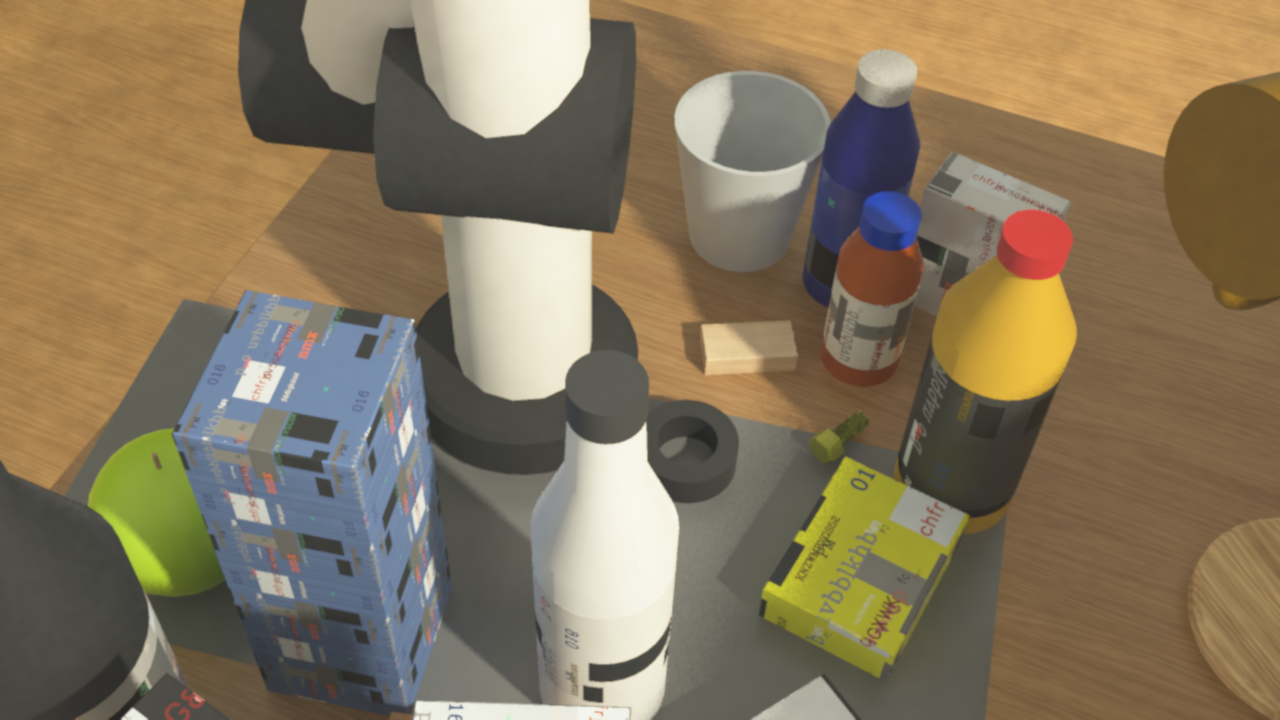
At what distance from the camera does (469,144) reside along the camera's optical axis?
614 millimetres

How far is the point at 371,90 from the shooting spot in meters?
0.689

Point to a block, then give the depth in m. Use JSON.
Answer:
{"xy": [748, 347], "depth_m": 0.813}

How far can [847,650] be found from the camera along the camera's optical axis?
0.699m

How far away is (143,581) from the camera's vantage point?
0.680 meters

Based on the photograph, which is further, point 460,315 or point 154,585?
point 460,315

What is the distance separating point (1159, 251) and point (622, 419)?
1.655 ft

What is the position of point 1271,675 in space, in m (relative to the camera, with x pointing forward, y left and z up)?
(0.693, -0.300, -0.150)

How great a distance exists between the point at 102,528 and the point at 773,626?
334 mm

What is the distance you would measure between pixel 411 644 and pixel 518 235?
0.192 metres

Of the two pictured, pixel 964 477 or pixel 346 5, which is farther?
pixel 964 477

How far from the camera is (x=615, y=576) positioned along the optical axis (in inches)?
22.33

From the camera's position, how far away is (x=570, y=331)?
73.2 cm

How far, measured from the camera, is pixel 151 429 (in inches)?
30.82

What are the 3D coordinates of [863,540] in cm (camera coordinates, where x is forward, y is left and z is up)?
(71.9, -11.0, -8.9)

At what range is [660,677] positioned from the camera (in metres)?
0.662

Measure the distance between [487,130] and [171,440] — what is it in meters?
0.223

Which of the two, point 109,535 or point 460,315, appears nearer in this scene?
point 109,535
